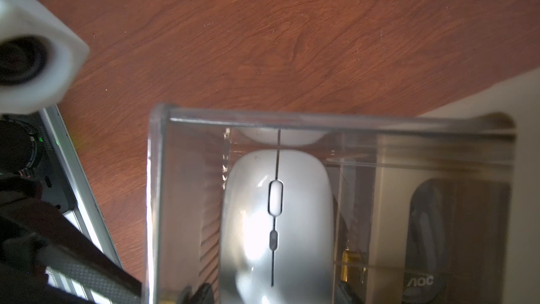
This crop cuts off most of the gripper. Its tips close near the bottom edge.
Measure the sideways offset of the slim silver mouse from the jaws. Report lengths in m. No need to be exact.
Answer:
Left 0.01 m.
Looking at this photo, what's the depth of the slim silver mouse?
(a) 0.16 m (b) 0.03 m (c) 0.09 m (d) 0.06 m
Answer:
c
